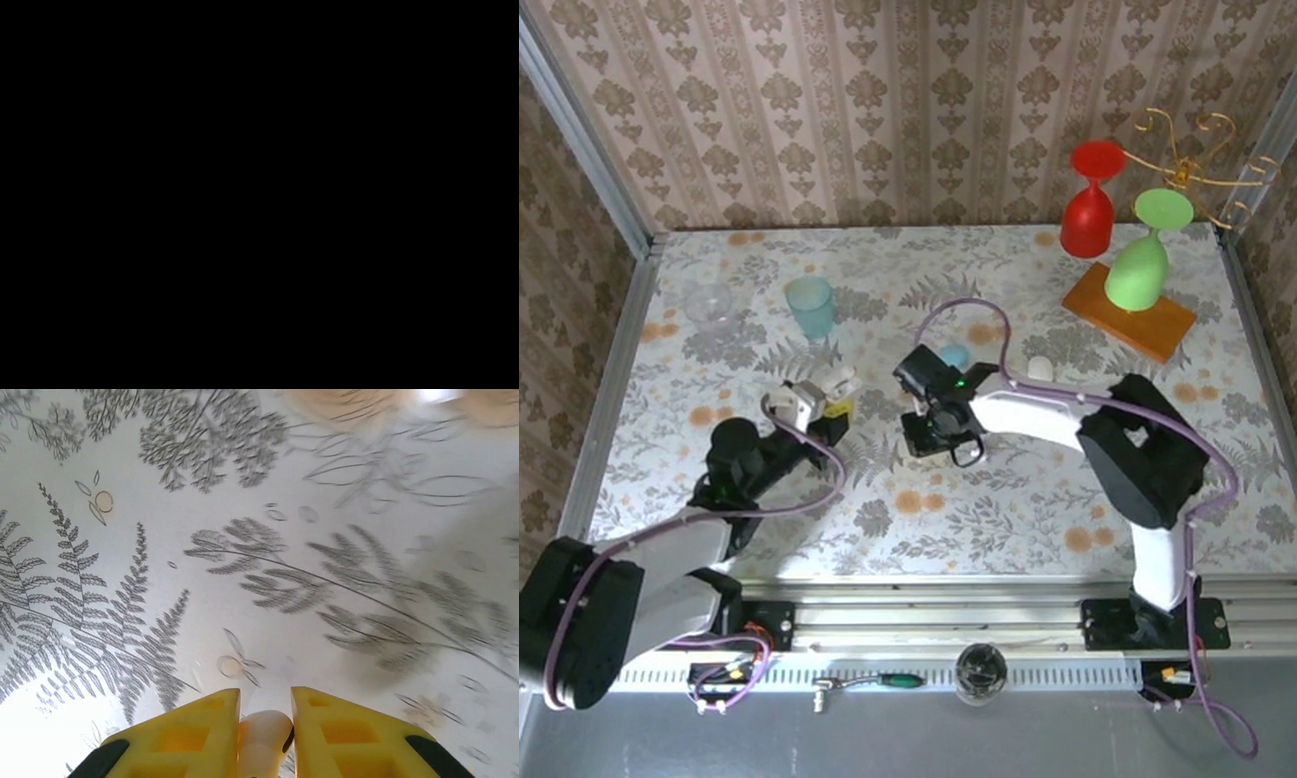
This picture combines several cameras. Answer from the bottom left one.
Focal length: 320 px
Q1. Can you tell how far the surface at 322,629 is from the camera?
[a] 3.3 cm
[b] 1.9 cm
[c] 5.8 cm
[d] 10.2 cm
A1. [d] 10.2 cm

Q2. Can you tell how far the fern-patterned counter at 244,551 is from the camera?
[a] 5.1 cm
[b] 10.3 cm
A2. [b] 10.3 cm

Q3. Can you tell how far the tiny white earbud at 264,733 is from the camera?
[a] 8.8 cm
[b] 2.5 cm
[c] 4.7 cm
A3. [a] 8.8 cm

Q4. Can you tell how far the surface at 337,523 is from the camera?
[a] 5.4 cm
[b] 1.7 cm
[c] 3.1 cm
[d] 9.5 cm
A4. [d] 9.5 cm

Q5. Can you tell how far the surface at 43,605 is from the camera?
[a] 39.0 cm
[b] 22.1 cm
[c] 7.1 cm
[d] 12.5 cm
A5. [d] 12.5 cm

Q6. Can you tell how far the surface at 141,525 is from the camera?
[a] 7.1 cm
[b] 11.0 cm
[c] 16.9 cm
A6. [b] 11.0 cm

